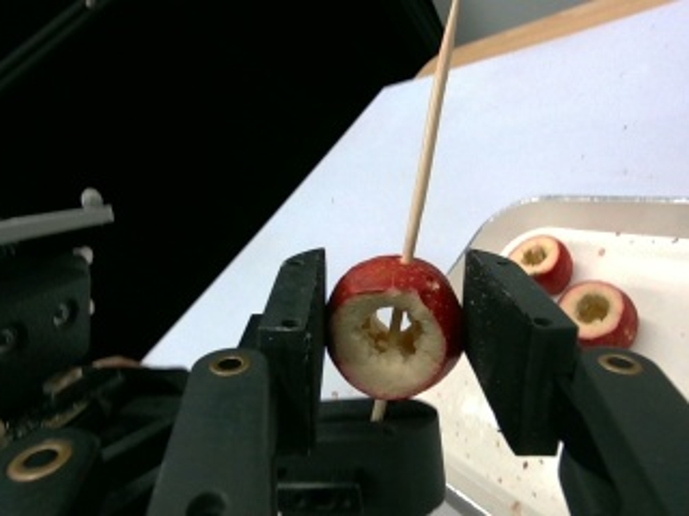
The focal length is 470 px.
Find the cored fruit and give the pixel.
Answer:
[395, 323]

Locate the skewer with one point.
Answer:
(427, 130)

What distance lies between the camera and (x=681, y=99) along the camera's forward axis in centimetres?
25.6

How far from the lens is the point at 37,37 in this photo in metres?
1.01

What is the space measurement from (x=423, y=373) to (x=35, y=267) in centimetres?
11.6

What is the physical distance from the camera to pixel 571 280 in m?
0.22

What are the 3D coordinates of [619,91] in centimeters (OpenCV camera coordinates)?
(17.8, -10.8, 29.7)

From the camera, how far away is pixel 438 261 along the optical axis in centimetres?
29.8

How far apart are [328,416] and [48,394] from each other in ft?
0.26

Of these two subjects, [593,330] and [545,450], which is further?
[593,330]

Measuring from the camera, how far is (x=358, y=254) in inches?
14.38

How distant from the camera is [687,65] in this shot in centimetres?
27.2

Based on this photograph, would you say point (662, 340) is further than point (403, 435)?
Yes

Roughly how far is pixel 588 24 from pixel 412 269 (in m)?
0.45

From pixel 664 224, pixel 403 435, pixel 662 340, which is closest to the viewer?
pixel 403 435

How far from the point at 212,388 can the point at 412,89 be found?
535 millimetres

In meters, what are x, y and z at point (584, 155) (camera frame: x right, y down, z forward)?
(0.144, -0.061, 0.277)

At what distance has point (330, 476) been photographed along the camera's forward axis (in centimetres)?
10.5

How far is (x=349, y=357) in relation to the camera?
0.269 feet
